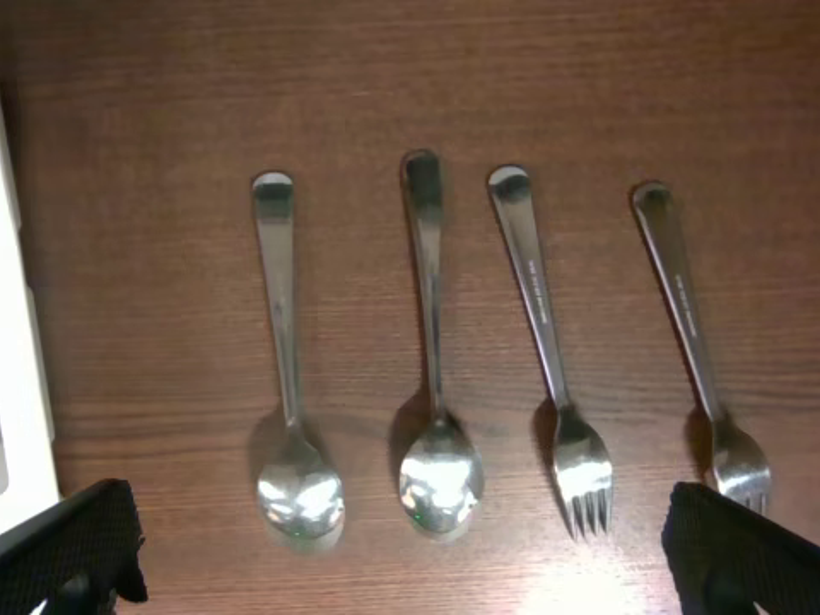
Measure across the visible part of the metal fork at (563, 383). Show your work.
True size ≈ 18.8 cm
Edge pixels: (513, 166), (597, 532)
Apparent size = √((597 − 513)² + (532 − 166)²) = 376 px
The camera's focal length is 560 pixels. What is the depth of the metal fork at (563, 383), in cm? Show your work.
Depth = focal length × true size ÷ apparent size = 560 × 18.8 ÷ 376 = 28.0 cm
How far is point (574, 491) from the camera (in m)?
0.27
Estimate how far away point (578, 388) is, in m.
0.28
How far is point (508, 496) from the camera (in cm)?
27.8
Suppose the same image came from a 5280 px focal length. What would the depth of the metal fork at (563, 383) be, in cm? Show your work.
Depth = focal length × true size ÷ apparent size = 5280 × 18.8 ÷ 376 = 264.0 cm
